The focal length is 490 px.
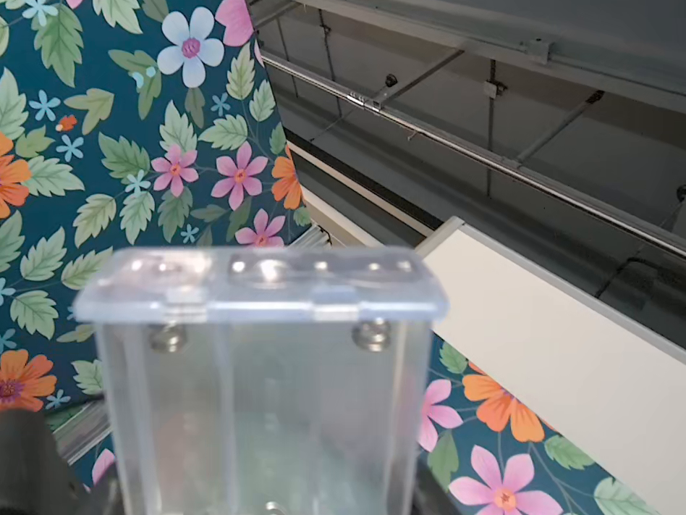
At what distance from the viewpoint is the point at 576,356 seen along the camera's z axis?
2.536ft

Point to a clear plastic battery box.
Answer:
(257,411)

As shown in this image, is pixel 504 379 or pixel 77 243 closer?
pixel 77 243

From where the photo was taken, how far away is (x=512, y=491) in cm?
57.9

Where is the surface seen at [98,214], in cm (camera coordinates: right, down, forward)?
(-29.7, -4.9, 54.5)

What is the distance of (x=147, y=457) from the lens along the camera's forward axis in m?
0.075

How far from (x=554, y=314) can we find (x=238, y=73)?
577mm

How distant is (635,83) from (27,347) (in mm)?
2055

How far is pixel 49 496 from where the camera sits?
0.327ft

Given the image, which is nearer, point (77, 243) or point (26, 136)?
point (26, 136)

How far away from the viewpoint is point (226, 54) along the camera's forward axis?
1.865 feet

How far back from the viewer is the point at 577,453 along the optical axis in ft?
1.956

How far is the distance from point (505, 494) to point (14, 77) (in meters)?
0.644

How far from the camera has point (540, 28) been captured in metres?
2.008

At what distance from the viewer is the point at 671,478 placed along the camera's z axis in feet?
2.185

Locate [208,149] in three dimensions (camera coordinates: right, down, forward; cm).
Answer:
(-17.7, -13.4, 61.2)

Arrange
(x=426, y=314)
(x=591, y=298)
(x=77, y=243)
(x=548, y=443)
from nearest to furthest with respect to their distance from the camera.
(x=426, y=314), (x=77, y=243), (x=548, y=443), (x=591, y=298)
